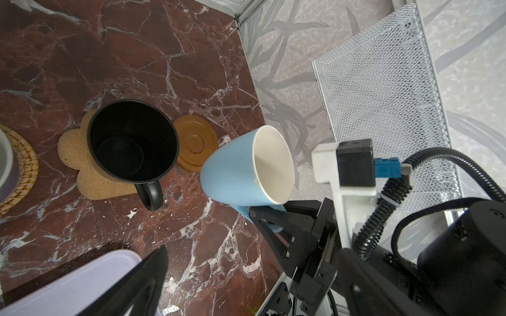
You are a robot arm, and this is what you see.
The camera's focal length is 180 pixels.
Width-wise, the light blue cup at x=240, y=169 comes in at 7.4 cm.
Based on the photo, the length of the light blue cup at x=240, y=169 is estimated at 11.6 cm.
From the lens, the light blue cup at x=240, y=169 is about 17.8 cm away.
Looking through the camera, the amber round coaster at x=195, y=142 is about 36.3 cm away.
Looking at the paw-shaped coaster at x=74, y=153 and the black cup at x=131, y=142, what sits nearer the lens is the paw-shaped coaster.
